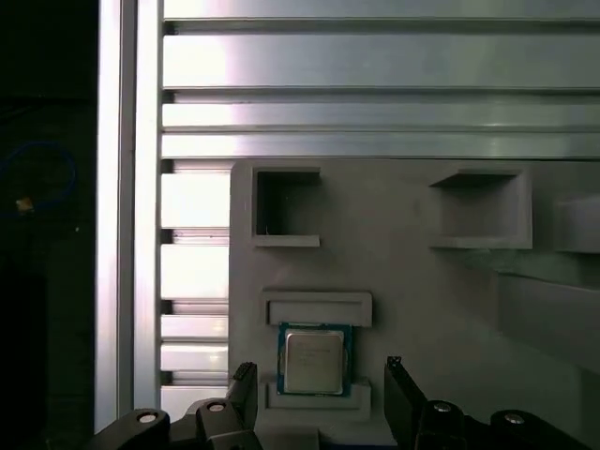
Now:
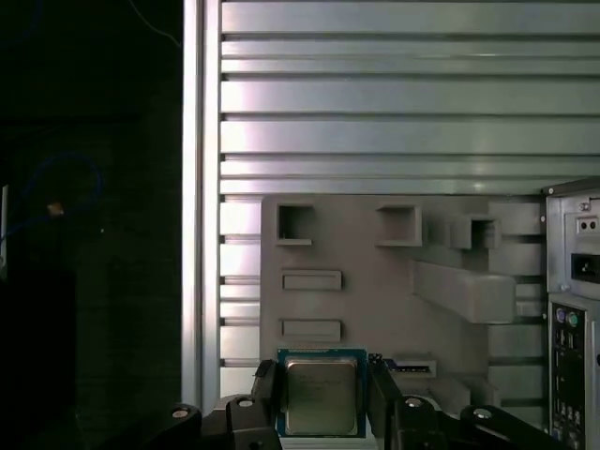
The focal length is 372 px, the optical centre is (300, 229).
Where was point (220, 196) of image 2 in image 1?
[162, 162]
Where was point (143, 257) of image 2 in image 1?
hidden
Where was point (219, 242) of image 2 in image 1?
[161, 240]
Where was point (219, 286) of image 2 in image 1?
[160, 315]
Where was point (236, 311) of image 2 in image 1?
[189, 362]
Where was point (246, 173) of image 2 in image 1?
[205, 124]
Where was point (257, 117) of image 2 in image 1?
[226, 29]
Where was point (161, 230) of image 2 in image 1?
hidden
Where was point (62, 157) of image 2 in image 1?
[32, 145]
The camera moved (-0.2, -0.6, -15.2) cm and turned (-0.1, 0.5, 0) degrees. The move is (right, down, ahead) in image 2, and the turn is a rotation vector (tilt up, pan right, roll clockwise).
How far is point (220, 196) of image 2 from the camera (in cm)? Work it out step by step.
Same point in image 1: (162, 162)
Lens distortion: small
With the camera's turn undone = (162, 162) rotated by (0.1, -0.5, 0) degrees = (158, 161)
Disparity in x = 158 - 220 = -62 px
Pixels from centre = 158 - 300 = -142 px
Depth = (focal length × move right - pixels from centre × move ahead) / disparity = (372 × (-0.2) - (-142) × (-15.2)) / (-62) = (-74.4 - 2158.4) / (-62) = -2232.8 / (-62) = 36.0 cm
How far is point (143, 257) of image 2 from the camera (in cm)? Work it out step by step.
Same point in image 1: hidden, so can't triangulate
Estimated depth ≈ 120.2 cm
